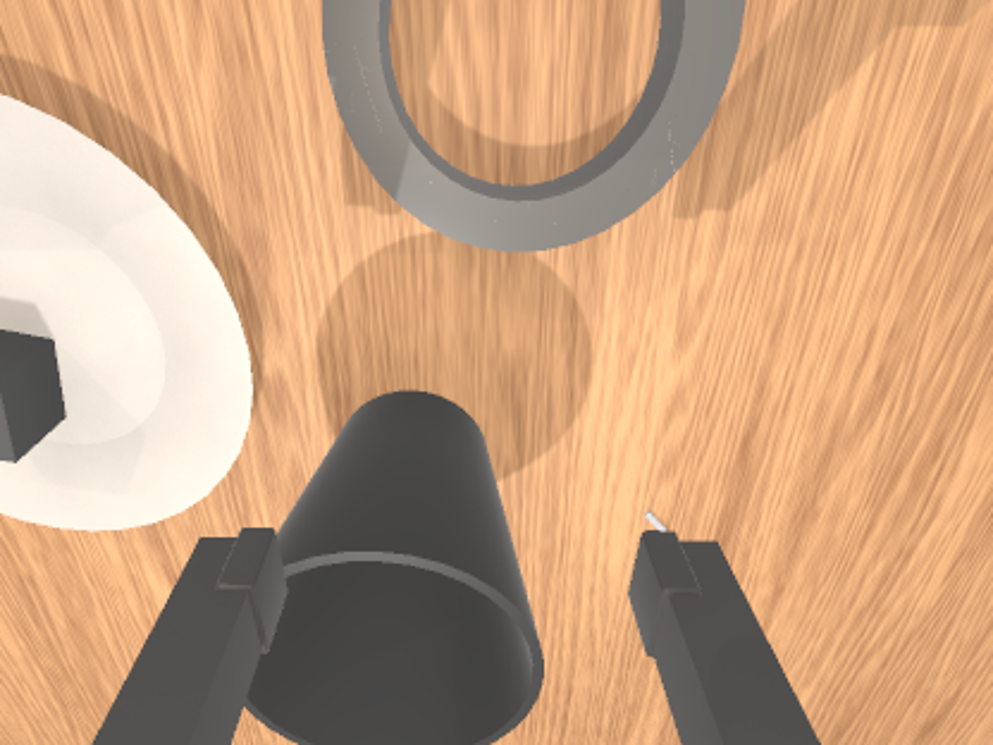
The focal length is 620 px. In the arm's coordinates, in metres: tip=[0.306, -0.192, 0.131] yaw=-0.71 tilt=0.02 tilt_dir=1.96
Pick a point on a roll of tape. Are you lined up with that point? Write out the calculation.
Roll of tape: pixel (636, 154)
Where the gripper would land: (464, 339)
Offset right in the image ≈ 0.047 m
Offset up in the image ≈ 0.064 m
Image right, in the arm's axes = (cos(yaw), sin(yaw)) = (cos(-0.71), sin(-0.71)) = (0.758, -0.652)
Image up, in the arm's axes = (-sin(yaw), cos(yaw)) = (0.652, 0.758)
Move = offset right × image right + offset up × image up = 0.047 × (0.758, -0.652) + 0.064 × (0.652, 0.758) = (0.077, 0.018) m
New position = tip + move = (0.306, -0.192) + (0.077, 0.018) = (0.383, -0.174) m
Distance to move = √(0.077² + 0.018²) = 0.079 m
Lined up (within 0.02 m)? 0.079 ≥ 0.02, so no
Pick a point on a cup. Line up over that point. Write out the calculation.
Cup: pixel (399, 626)
Where the gripper would land: (464, 339)
Offset right in the image ≈ -0.021 m
Offset up in the image ≈ -0.086 m
Image right, in the arm's axes = (cos(yaw), sin(yaw)) = (cos(-0.71), sin(-0.71)) = (0.758, -0.652)
Image up, in the arm's axes = (-sin(yaw), cos(yaw)) = (0.652, 0.758)
Move = offset right × image right + offset up × image up = -0.021 × (0.758, -0.652) + (-0.086) × (0.652, 0.758) = (-0.072, -0.051) m
New position = tip + move = (0.306, -0.192) + (-0.072, -0.051) = (0.234, -0.243) m
Distance to move = √((-0.072)² + (-0.051)²) = 0.088 m
Lined up before the move (within 0.02 m)? 0.088 ≥ 0.02, so no
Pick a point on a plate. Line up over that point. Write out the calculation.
Plate: pixel (13, 251)
Where the gripper would land: (464, 339)
Offset right in the image ≈ -0.151 m
Offset up in the image ≈ 0.031 m
Image right, in the arm's axes = (cos(yaw), sin(yaw)) = (cos(-0.71), sin(-0.71)) = (0.758, -0.652)
Image up, in the arm's axes = (-sin(yaw), cos(yaw)) = (0.652, 0.758)
Move = offset right × image right + offset up × image up = -0.151 × (0.758, -0.652) + 0.031 × (0.652, 0.758) = (-0.094, 0.122) m
New position = tip + move = (0.306, -0.192) + (-0.094, 0.122) = (0.212, -0.070) m
Distance to move = √((-0.094)² + 0.122²) = 0.154 m
Lined up before the move (within 0.02 m)? 0.154 ≥ 0.02, so no
